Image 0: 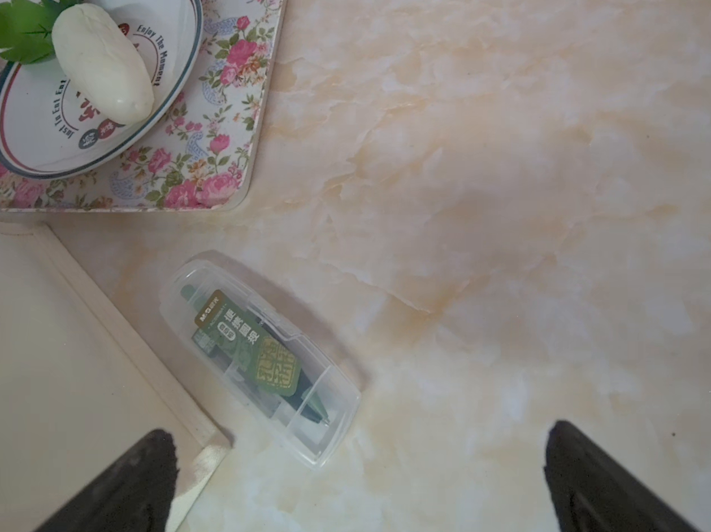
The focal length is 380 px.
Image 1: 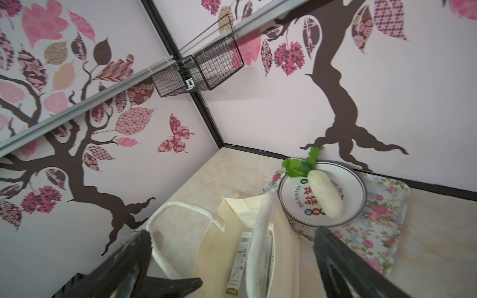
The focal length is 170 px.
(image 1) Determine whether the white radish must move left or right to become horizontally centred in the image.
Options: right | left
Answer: left
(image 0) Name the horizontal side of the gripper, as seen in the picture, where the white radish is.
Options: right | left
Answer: left
